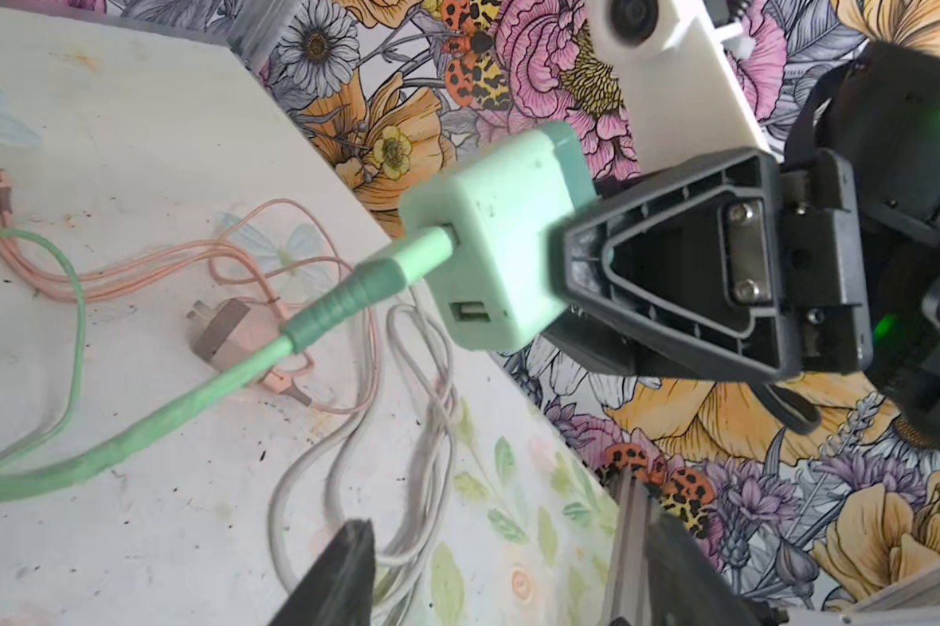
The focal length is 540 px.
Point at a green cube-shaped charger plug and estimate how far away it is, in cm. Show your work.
Position in the image: (513, 191)
Endpoints: (479, 153), (547, 324)
Span in the image = √((547 − 479)² + (324 − 153)²) = 184 px
True span ≈ 4.1 cm
Depth = focal length × true span ÷ span in the image = 540 × 4.1 ÷ 184 = 12.0 cm
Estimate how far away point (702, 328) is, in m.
0.150
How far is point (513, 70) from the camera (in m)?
0.647
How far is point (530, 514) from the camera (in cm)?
50.0
